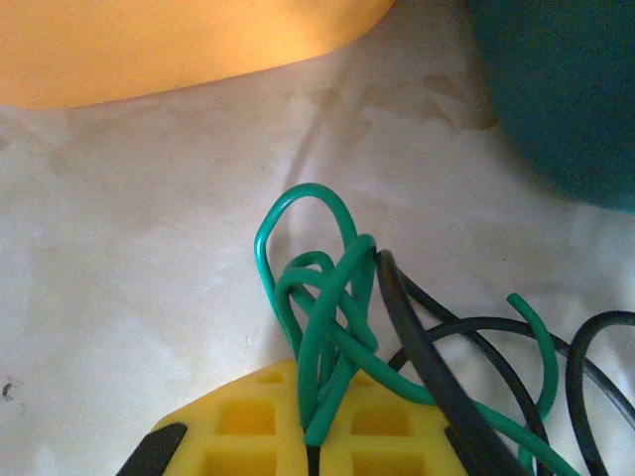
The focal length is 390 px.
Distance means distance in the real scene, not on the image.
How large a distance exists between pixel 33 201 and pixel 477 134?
5.01 inches

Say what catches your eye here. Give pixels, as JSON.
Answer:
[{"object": "green cable", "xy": [342, 297]}]

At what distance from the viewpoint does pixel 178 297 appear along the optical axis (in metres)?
0.100

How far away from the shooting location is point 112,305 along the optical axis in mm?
98

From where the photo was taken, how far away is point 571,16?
2.87 inches

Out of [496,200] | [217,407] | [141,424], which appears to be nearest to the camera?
[217,407]

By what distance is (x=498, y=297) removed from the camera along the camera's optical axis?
105 millimetres

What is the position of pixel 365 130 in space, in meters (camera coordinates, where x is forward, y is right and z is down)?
(0.115, 0.016, -0.033)

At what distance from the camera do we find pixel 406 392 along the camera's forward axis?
6.9cm

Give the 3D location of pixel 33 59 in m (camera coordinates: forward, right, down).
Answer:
(0.082, -0.059, -0.039)

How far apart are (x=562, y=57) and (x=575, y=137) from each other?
1.7 cm

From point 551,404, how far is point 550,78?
7.7cm

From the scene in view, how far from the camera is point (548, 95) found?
0.084 metres

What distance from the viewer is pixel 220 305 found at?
0.100 m

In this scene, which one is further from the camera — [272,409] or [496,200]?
[496,200]

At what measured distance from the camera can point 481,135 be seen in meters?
0.117

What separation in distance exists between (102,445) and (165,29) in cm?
9.5

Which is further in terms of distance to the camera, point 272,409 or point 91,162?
point 91,162
